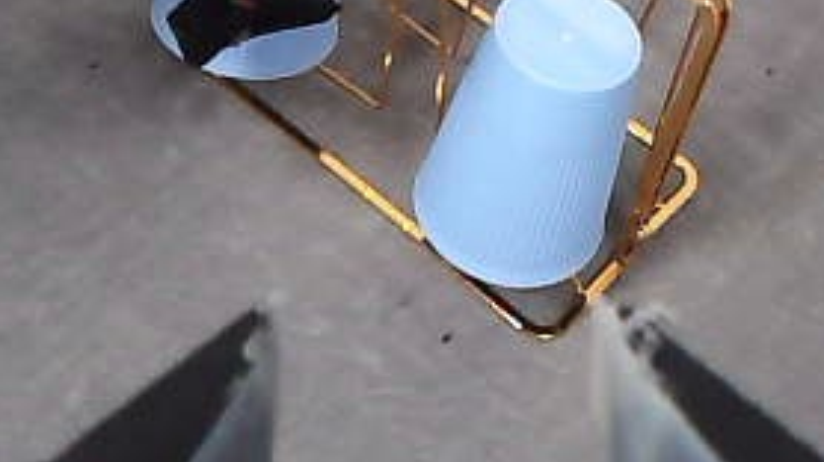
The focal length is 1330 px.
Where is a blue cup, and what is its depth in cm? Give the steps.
Location: (514, 179)
Opposite edges: (448, 115), (622, 153)
Size in pixels = √((622 - 448)² + (153 - 115)²) = 178 px
True size ≈ 6.7 cm
Distance = focal length × true size / size in pixels = 1330 × 6.7 / 178 = 50.1 cm
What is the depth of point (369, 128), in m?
0.63
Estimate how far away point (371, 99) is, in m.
0.64
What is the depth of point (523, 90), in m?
0.47
